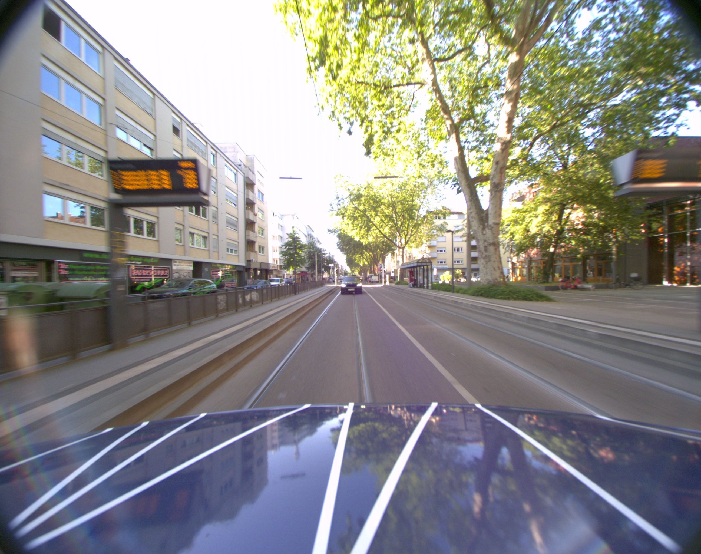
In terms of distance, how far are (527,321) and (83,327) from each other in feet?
32.8

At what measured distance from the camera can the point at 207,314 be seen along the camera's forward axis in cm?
782

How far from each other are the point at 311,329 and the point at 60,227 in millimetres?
13296

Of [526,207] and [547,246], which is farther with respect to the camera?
[547,246]

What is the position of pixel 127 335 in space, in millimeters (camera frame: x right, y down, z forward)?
(-4600, 1131, 5047)

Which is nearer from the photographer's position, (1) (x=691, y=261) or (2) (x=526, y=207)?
(2) (x=526, y=207)

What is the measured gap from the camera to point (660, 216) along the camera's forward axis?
21384 mm

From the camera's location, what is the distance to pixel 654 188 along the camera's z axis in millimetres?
4553

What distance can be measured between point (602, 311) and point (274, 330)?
12.6 meters

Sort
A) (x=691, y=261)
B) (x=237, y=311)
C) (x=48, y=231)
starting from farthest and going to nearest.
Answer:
(x=691, y=261) > (x=48, y=231) > (x=237, y=311)

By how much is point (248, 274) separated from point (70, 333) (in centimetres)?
2978

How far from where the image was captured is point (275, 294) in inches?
579

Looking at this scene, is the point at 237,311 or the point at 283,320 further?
the point at 237,311

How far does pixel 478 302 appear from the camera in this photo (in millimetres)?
12048

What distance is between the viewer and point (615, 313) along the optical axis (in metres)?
9.36

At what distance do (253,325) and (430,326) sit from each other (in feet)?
18.3

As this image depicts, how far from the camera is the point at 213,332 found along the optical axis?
21.5ft

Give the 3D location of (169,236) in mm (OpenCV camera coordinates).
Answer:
(-13453, -3230, 18214)

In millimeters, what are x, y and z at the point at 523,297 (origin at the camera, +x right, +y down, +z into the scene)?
(8452, 857, 12133)

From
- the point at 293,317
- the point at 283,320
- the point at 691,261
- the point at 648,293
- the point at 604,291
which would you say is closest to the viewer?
the point at 283,320

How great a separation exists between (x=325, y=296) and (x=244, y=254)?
16.8 meters

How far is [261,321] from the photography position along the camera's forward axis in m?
7.90

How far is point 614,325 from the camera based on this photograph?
20.8 ft
